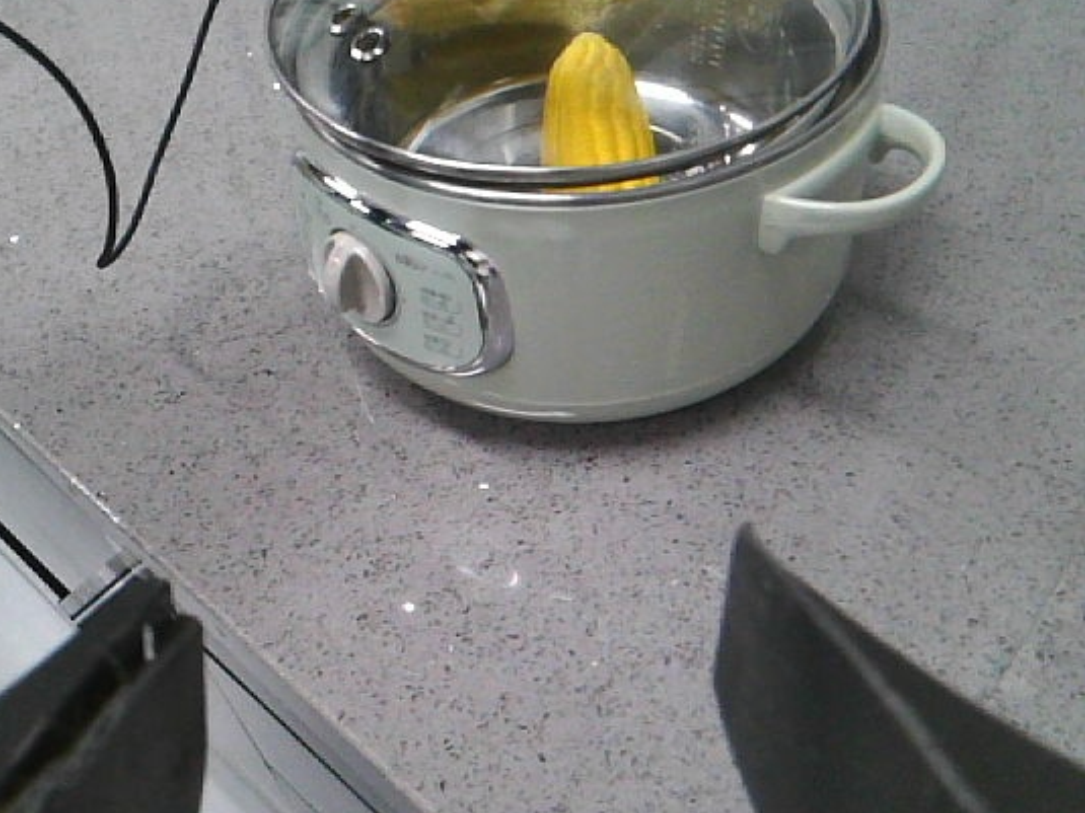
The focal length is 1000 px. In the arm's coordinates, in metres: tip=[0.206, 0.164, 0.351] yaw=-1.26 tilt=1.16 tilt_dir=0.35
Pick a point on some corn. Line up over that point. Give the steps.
Corn: pixel (595, 118)
Going straight down, the gripper lands: below the picture
Error right in the picture: about 0.053 m
Error up in the picture: about 0.319 m
Picture right, in the arm's axes = (cos(yaw), sin(yaw)) = (cos(-1.26), sin(-1.26)) = (0.306, -0.952)
Picture up, in the arm's axes = (-sin(yaw), cos(yaw)) = (0.952, 0.306)
Move = error right * picture right + error up * picture up = 0.053 * (0.306, -0.952) + 0.319 * (0.952, 0.306) = (0.320, 0.047) m
Target = tip + move = (0.206, 0.164) + (0.320, 0.047) = (0.526, 0.211) m
Length of the move = sqrt(0.320^2 + 0.047^2) = 0.323 m
Lined up already (within 0.02 m)? 0.323 >= 0.02, so no
